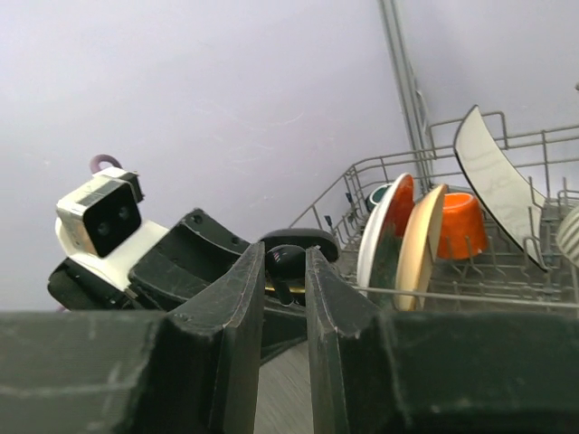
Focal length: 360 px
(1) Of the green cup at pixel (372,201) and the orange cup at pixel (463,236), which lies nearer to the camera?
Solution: orange cup
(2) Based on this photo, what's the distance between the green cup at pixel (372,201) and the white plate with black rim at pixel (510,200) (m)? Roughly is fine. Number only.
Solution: 0.23
